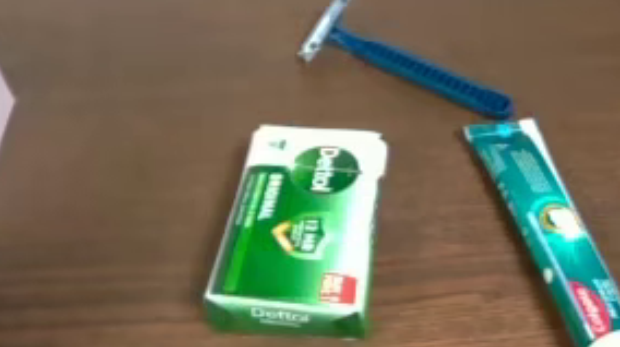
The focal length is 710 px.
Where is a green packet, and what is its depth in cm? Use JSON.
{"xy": [291, 276], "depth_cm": 25.4}
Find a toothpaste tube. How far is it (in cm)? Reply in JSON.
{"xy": [509, 145], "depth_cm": 32.1}
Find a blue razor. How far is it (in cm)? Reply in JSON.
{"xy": [479, 99], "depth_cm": 34.5}
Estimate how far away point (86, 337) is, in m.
0.266
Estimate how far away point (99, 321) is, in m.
0.270
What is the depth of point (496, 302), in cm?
27.9
